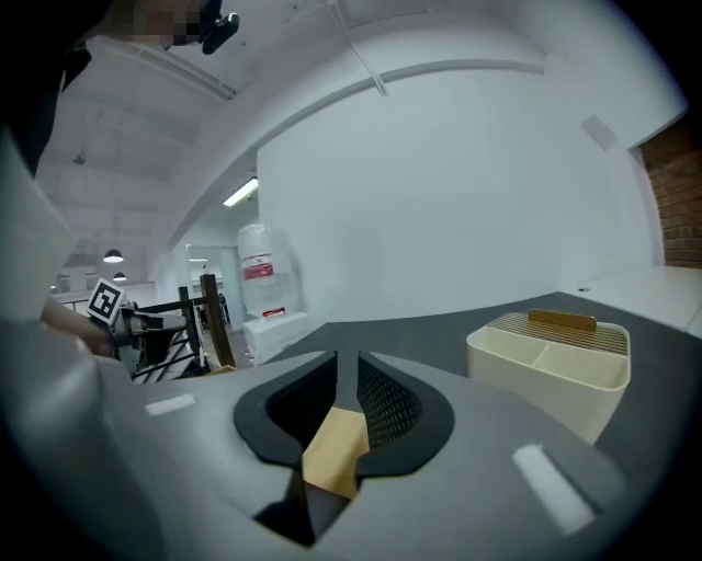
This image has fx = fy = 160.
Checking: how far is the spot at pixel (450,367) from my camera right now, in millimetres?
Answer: 305 millimetres.
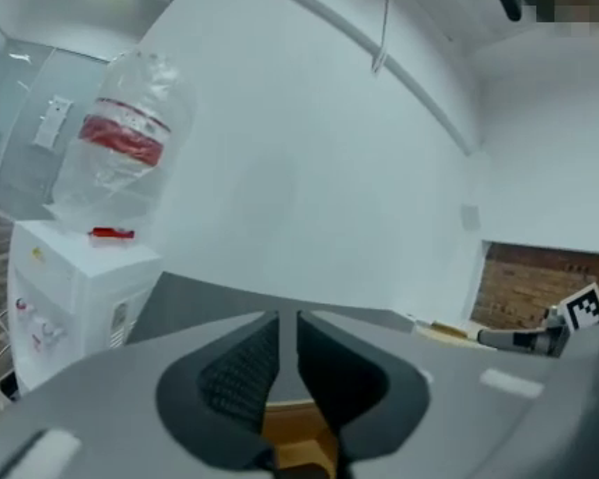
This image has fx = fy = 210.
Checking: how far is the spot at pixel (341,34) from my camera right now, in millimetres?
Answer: 724 millimetres.
